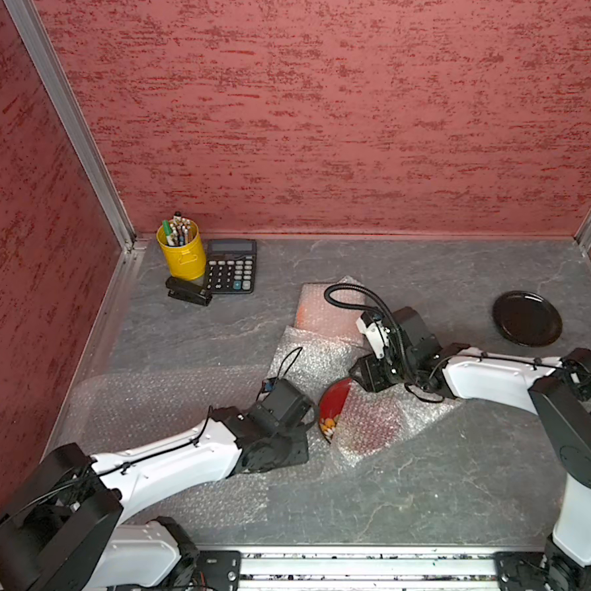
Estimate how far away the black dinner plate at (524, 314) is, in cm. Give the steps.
Physical size ≈ 14.0 cm
Endpoints: (492, 314), (555, 314)
Size in the image = 555 − 492 = 63 px
Focal length ≈ 480 px
Distance = focal length × physical size ÷ size in the image = 480 × 14.0 ÷ 63 = 106.7 cm
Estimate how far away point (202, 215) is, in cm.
122.4
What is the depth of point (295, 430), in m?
0.714
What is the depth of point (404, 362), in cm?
76.1
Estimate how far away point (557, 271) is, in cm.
117.5
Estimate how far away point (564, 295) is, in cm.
112.8
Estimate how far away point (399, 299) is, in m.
1.114
